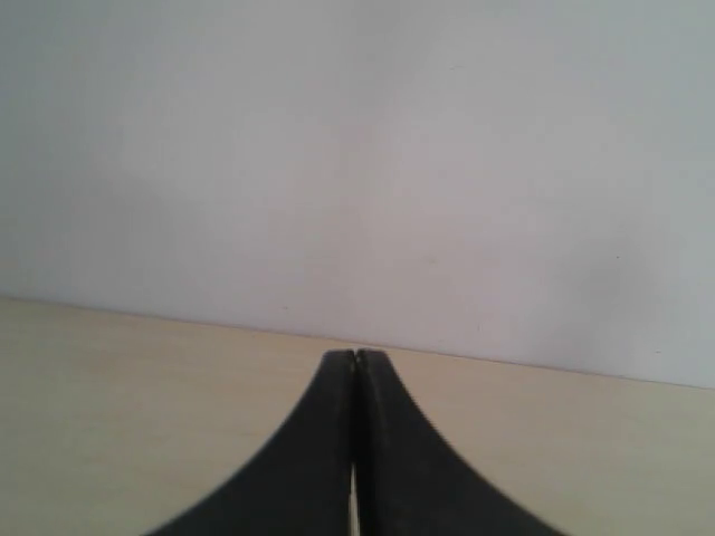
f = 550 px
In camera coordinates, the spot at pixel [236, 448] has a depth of 473 millimeters.
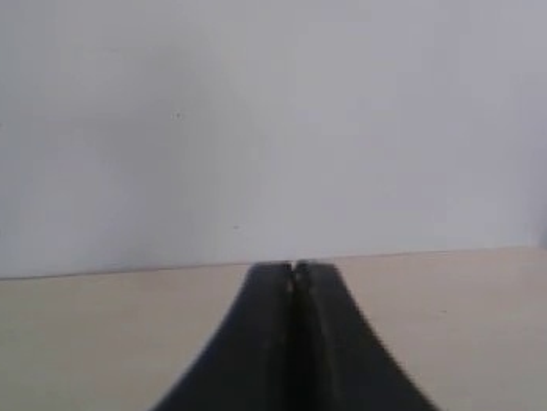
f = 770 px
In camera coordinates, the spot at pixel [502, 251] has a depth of 1089 millimeters.
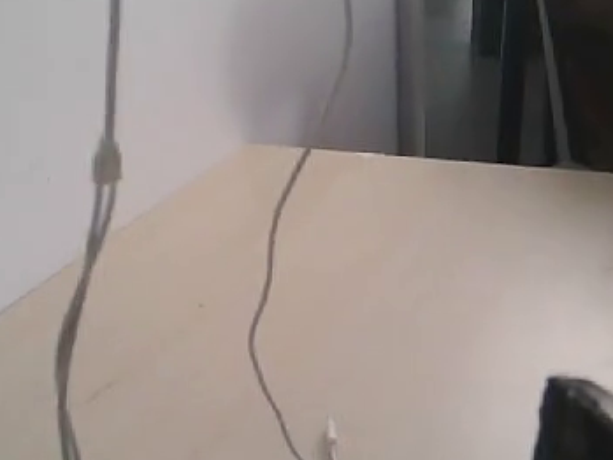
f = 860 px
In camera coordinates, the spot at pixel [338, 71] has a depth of 1207 millimeters.
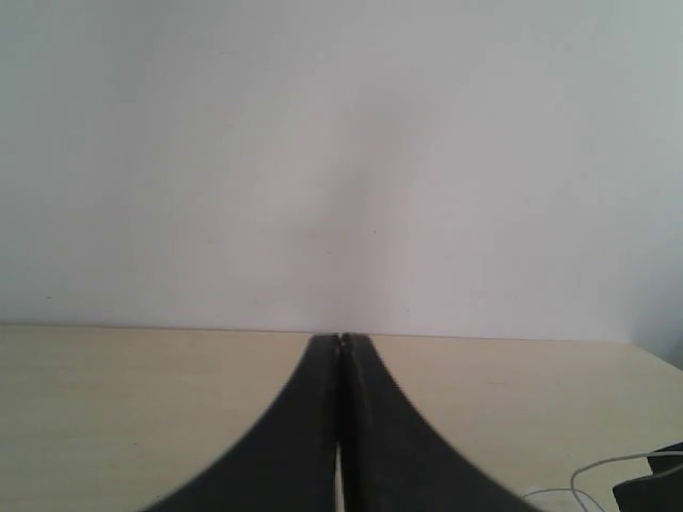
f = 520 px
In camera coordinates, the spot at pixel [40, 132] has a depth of 562 millimeters.
